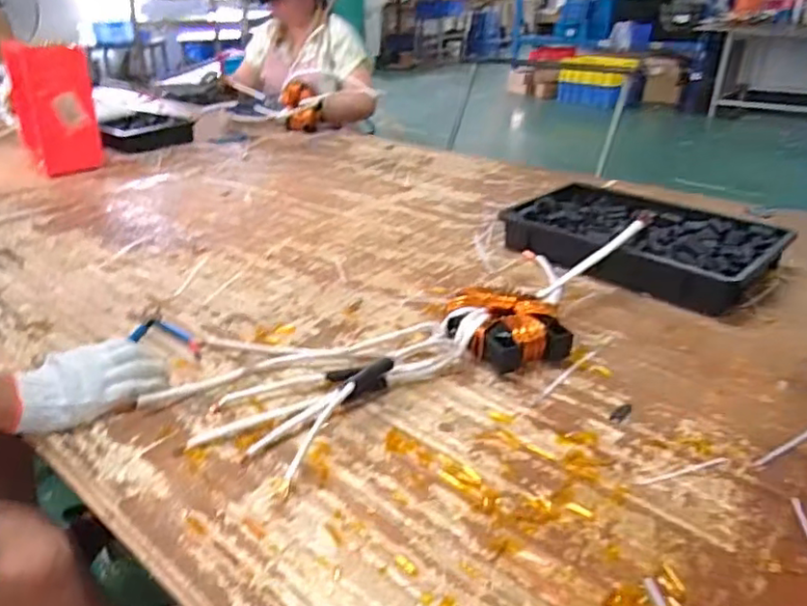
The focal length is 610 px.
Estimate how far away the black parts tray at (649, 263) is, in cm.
97.2
